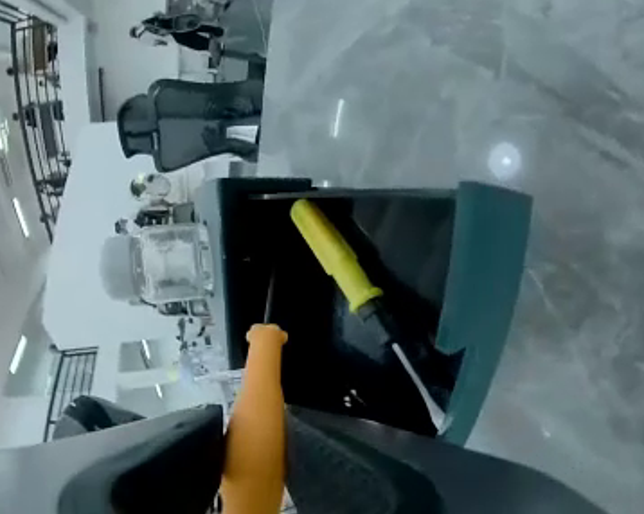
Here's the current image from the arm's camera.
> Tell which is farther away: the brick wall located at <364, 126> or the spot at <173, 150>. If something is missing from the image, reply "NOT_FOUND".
NOT_FOUND
> At which pixel can you see an orange-handled screwdriver, and how far away, in inches? If something is missing from the image, reply "NOT_FOUND".
<254, 428>, 3.6 inches
> Point to a yellow-handled screwdriver, then give the depth in inches. If something is missing from the image, reply "NOT_FOUND".
<333, 256>, 7.0 inches
> Estimate how far from the lens the spot at <155, 137> is. (Unit: inches)
The depth is 41.0 inches.
> How far is the spot at <67, 230> to the spot at <420, 133> in inches?
Roughly 174.7 inches.
